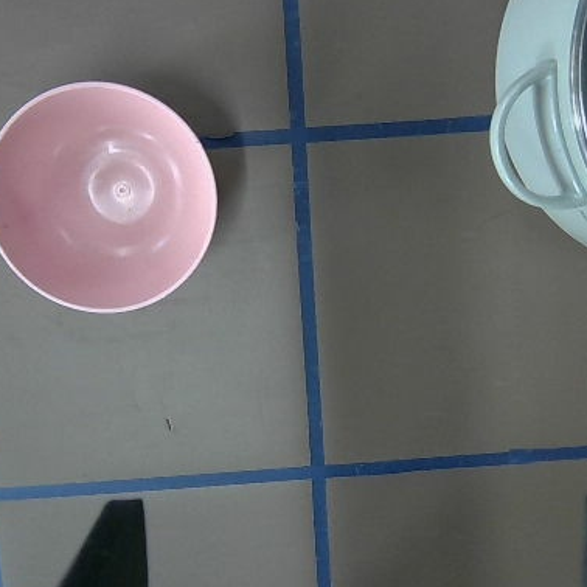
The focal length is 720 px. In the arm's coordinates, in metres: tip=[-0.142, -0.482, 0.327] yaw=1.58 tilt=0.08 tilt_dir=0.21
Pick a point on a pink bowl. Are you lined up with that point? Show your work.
Pink bowl: at (98, 182)
Spot straight below the gripper: (314, 251)
Error right in the image ≈ -0.138 m
Error up in the image ≈ 0.048 m
Image right, in the arm's axes = (cos(yaw), sin(yaw)) = (cos(1.58), sin(1.58)) = (-0.009, 1.000)
Image up, in the arm's axes = (-sin(yaw), cos(yaw)) = (-1.000, -0.009)
Move = error right × image right + error up × image up = -0.138 × (-0.009, 1.000) + 0.048 × (-1.000, -0.009) = (-0.047, -0.138) m
Target = tip + move = (-0.142, -0.482) + (-0.047, -0.138) = (-0.189, -0.620) m
Length of the move = √((-0.047)² + (-0.138)²) = 0.146 m
Lined up (within 0.02 m)? 0.146 ≥ 0.02, so no
